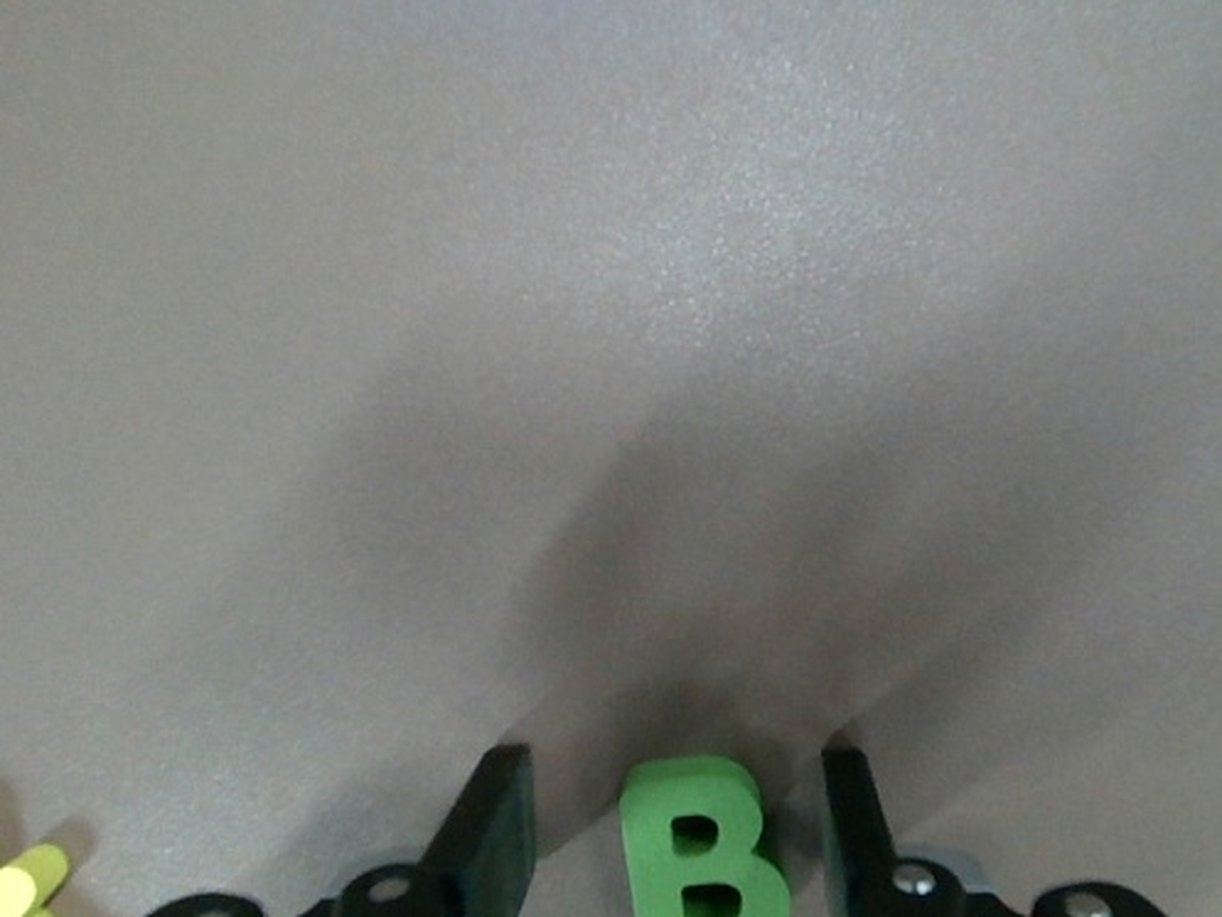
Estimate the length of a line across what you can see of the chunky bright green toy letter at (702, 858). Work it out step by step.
True span ≈ 2.0 cm
Endpoints: (630, 870), (759, 850)
Span in pixels = √((759 − 630)² + (870 − 850)²) = 131 px
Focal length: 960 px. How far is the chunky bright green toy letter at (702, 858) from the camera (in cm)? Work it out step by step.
Depth = focal length × true span ÷ span in pixels = 960 × 2.0 ÷ 131 = 14.7 cm
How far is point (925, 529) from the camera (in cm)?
15.1
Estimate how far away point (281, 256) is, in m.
0.15
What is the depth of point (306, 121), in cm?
14.6
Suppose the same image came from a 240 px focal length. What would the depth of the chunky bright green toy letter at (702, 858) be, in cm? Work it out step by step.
Depth = focal length × true span ÷ span in pixels = 240 × 2.0 ÷ 131 = 3.7 cm
